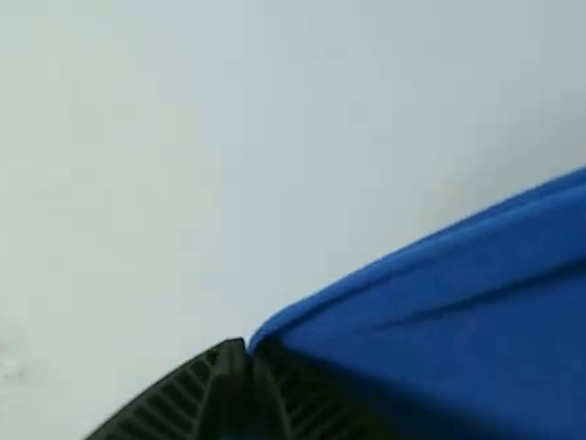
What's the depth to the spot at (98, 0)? Roughly 38.1cm.
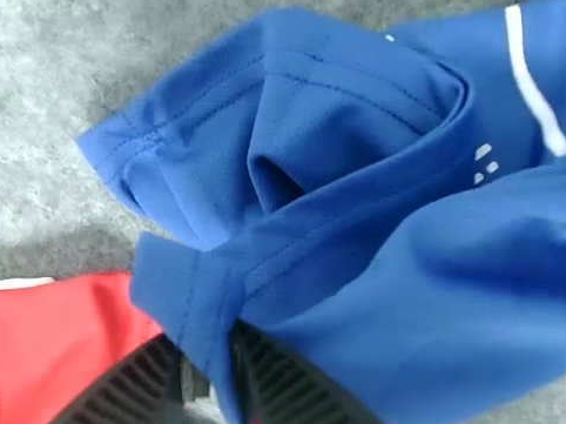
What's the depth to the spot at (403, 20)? Roughly 17.4cm.
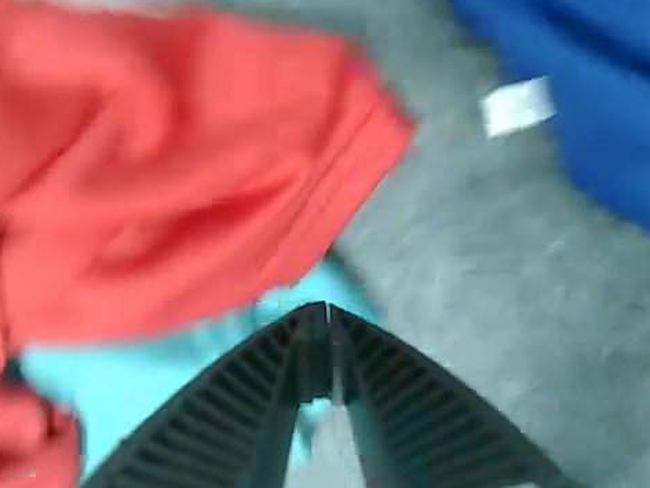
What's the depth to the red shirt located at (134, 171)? Roughly 18.7cm.
